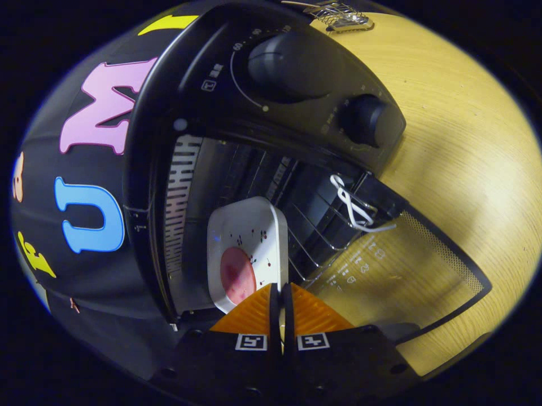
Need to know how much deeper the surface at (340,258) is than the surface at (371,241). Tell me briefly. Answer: By about 28 mm.
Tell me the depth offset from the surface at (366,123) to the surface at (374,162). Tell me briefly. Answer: 44 mm farther.
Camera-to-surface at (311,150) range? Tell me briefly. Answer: 93 mm, roughly.
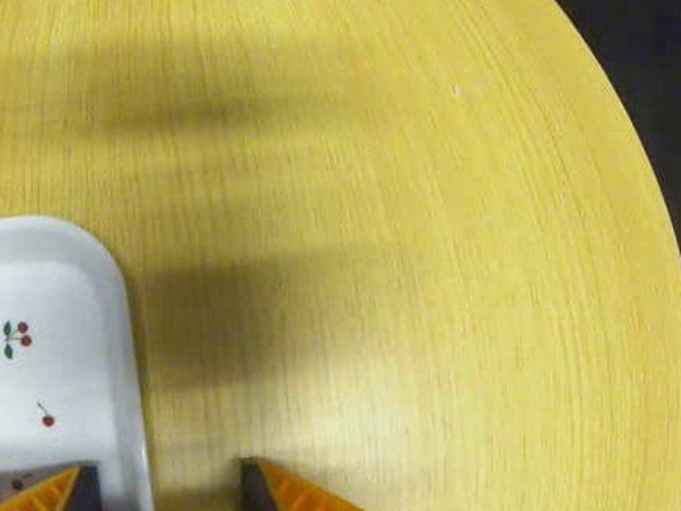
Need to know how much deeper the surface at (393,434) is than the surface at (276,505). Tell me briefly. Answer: By about 54 mm.
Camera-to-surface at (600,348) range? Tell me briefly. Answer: 213 mm, roughly.
